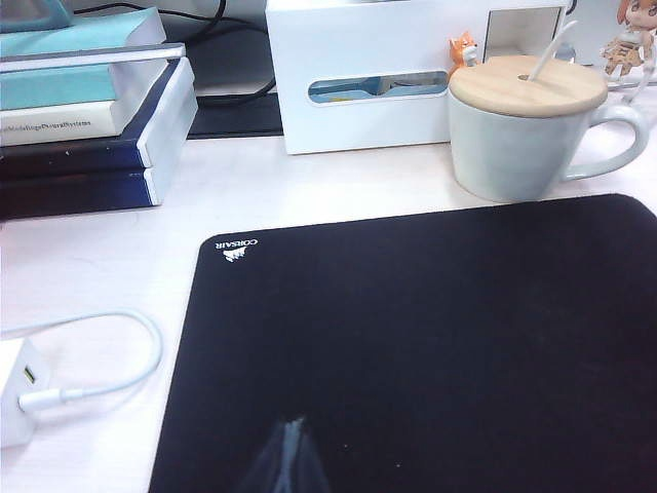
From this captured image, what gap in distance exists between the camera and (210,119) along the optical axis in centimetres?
49.7

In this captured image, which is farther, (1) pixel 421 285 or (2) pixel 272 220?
(2) pixel 272 220

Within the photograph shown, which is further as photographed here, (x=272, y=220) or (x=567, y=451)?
(x=272, y=220)

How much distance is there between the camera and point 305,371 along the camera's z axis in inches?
9.40

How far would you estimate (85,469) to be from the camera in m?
0.209

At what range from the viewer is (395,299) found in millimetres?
275

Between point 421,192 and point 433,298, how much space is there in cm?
12.0

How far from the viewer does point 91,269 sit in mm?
319

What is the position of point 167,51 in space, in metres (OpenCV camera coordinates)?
(-0.129, -0.149, 0.363)

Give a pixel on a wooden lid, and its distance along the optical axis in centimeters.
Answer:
(529, 92), 31.0 centimeters

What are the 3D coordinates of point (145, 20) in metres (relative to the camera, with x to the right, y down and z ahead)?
(-0.183, -0.217, 0.453)

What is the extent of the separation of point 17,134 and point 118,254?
5.32 inches

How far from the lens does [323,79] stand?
380 millimetres

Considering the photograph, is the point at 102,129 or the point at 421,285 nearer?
the point at 421,285

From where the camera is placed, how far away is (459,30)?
0.360 m

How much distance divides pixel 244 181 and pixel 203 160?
60 mm

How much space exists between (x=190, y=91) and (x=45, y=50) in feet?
0.457

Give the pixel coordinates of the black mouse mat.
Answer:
(431, 340)

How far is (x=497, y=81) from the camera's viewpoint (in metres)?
0.328
